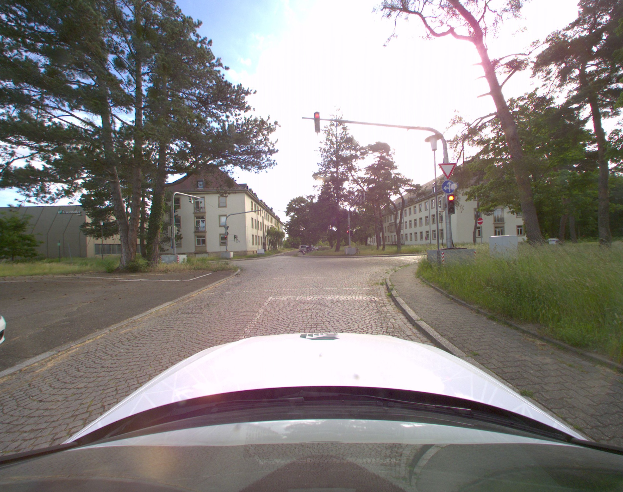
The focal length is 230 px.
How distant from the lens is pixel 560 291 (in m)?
3.83

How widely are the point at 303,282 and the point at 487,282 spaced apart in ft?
20.5

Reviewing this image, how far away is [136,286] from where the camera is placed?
959 centimetres

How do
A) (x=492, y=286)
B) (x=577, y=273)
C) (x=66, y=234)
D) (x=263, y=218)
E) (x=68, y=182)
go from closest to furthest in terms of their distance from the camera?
(x=577, y=273) → (x=492, y=286) → (x=68, y=182) → (x=66, y=234) → (x=263, y=218)

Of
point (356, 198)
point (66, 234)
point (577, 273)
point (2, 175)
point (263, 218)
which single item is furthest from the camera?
point (263, 218)

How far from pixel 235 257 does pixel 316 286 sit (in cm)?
2840

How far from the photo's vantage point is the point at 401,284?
8.32 m

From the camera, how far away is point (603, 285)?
3.33m

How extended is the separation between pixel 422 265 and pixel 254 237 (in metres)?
43.0

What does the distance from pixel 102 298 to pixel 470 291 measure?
10.7m

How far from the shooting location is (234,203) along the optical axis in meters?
42.9

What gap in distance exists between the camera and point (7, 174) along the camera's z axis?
930 cm

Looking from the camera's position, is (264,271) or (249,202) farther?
(249,202)

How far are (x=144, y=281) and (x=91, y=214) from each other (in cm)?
3897

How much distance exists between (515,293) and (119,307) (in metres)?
9.32

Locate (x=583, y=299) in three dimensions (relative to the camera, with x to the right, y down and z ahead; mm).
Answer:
(4023, 820, 3498)

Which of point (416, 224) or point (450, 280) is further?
point (416, 224)

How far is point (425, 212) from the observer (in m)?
56.8

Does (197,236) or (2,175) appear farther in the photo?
(197,236)

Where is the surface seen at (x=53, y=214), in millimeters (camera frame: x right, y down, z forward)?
(-46958, -5315, 41728)

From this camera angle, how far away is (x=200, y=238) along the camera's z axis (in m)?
42.7

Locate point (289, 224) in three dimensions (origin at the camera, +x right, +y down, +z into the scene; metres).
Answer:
(-6.01, -4.47, 52.33)

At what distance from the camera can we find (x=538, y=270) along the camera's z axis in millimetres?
4667
